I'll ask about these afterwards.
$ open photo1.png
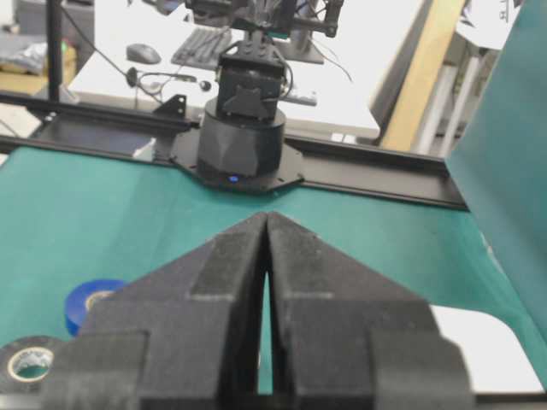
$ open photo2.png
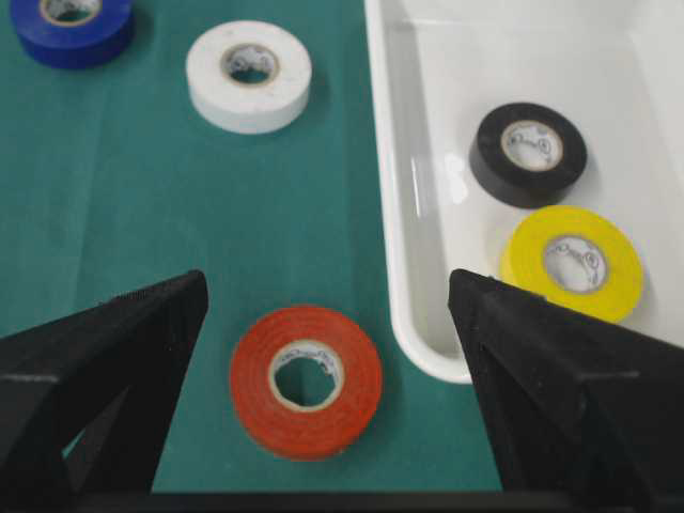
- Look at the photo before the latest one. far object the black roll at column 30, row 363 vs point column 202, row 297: the black roll at column 30, row 363
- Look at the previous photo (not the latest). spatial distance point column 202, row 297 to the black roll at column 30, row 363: 43 centimetres
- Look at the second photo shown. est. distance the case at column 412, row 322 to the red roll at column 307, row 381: 6 centimetres
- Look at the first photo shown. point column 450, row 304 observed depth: 65 centimetres
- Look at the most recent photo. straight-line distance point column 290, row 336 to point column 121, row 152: 16 centimetres
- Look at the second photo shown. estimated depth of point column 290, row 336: 34 centimetres
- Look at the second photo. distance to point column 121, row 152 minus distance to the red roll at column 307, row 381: 6 centimetres
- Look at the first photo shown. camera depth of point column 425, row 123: 254 centimetres
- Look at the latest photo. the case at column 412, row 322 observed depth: 33 centimetres
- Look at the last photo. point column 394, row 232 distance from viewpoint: 35 centimetres
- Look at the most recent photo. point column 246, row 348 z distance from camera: 34 centimetres
